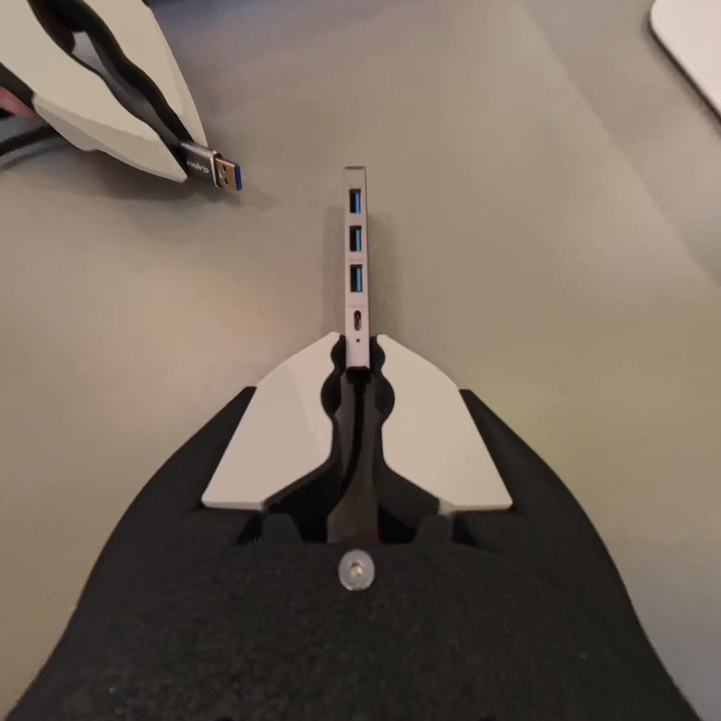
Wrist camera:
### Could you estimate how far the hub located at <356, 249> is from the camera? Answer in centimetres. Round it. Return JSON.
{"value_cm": 14}

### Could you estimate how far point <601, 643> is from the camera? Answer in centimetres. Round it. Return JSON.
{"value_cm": 4}

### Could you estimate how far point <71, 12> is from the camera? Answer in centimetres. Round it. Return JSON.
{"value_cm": 13}

